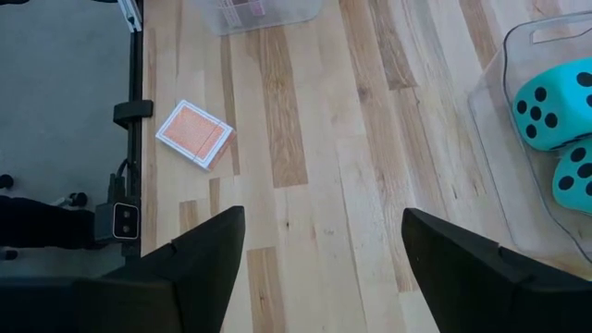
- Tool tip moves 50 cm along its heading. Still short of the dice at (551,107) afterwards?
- No.
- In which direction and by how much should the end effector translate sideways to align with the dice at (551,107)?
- Right: 10.6 in.
